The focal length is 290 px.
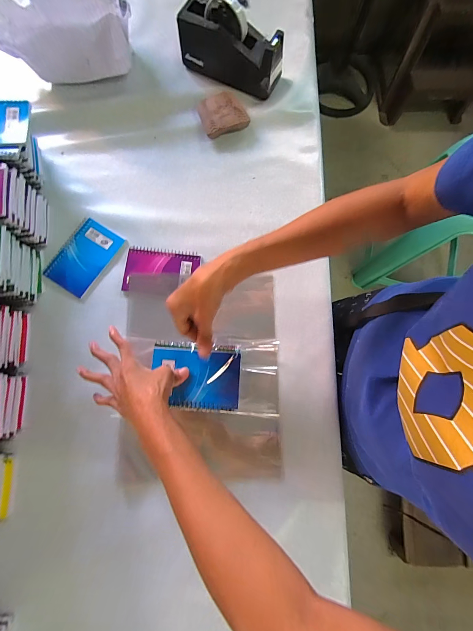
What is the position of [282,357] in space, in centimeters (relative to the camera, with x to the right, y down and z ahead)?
(7.8, 6.7, 50.6)

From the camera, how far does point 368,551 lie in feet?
4.215

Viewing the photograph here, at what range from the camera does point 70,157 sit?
56.5cm

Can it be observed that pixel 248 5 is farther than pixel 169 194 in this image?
Yes

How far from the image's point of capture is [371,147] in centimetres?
167.3

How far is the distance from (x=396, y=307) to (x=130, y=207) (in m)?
0.489

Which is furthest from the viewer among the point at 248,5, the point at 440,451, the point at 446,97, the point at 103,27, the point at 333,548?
the point at 446,97

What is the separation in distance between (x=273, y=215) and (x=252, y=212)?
41mm

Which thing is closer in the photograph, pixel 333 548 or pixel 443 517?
pixel 443 517

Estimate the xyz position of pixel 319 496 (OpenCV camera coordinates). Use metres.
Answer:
(0.131, 0.283, 0.477)

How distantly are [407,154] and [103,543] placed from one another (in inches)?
84.72

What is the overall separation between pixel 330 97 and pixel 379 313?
1.816 metres

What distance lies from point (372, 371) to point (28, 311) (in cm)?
55.7

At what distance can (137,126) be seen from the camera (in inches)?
23.10

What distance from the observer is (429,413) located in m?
0.256

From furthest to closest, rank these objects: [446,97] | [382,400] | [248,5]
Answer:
[446,97] → [248,5] → [382,400]

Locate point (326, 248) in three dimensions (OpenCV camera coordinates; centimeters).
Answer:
(10.7, -8.4, 34.7)

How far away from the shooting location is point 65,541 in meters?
0.457

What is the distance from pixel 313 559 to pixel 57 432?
44.4 centimetres

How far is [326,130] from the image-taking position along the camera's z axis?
1640mm

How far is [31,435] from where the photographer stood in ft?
1.541

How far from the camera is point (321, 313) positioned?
522 millimetres

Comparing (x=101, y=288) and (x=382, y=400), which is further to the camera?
(x=101, y=288)
